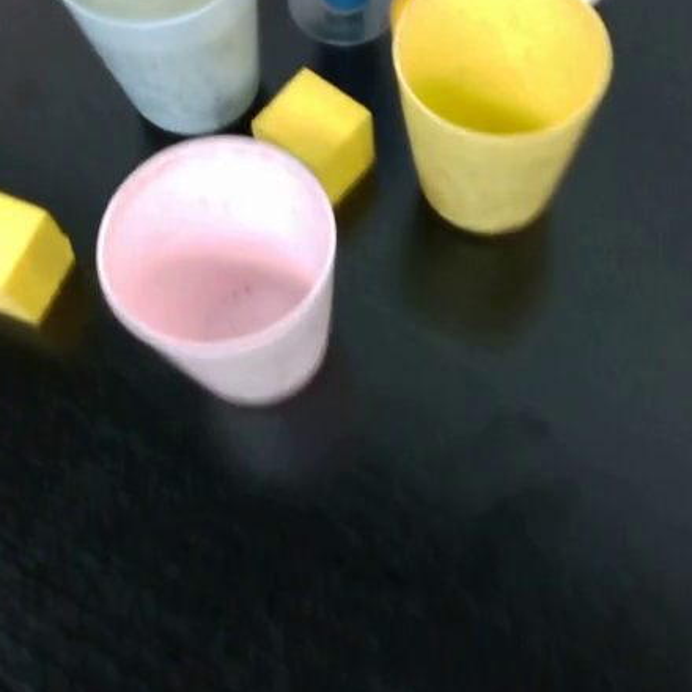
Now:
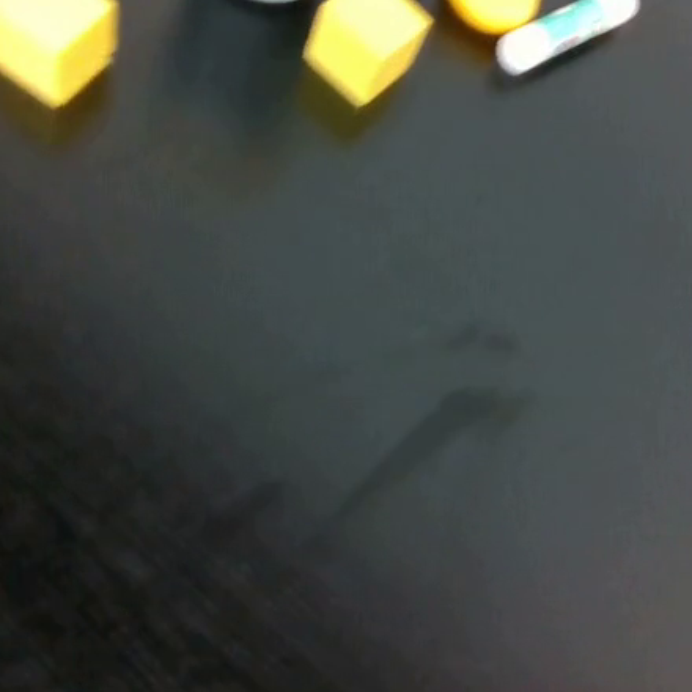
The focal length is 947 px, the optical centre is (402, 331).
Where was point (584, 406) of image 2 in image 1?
[656, 492]
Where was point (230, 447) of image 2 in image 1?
[269, 660]
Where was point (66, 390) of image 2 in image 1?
[102, 645]
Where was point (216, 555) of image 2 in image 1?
out of view
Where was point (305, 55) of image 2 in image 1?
hidden
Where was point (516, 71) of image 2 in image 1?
hidden
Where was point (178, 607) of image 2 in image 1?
out of view
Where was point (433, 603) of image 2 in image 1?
out of view
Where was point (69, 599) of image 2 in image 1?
out of view
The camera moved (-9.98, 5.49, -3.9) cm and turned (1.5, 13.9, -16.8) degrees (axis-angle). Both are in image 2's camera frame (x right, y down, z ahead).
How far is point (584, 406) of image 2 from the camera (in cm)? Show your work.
In image 1: (656, 492)
Lens distortion: small
Without the rotation = (656, 492) rotated by (-1.5, -13.9, 16.8) degrees = (365, 545)
Disparity in x = 365 − 584 = -219 px
Pixels from centre = 365 − 402 = -37 px
Depth = (focal length × move right − pixels from centre × move ahead) / disparity = (947 × (-9.98) − (-37) × (-3.9)) / (-219) = (-9451.06 − 144.3) / (-219) = -9595.36 / (-219) = 43.8 cm
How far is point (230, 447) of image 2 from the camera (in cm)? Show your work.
In image 1: (269, 660)
Lens distortion: small
Without the rotation = (269, 660) rotated by (-1.5, -13.9, 16.8) degrees = (-83, 623)
Disparity in x = -83 − 230 = -313 px
Pixels from centre = -83 − 402 = -485 px
Depth = (focal length × move right − pixels from centre × move ahead) / disparity = (947 × (-9.98) − (-485) × (-3.9)) / (-313) = (-9451.06 − 1891.5) / (-313) = -11342.56 / (-313) = 36.2 cm
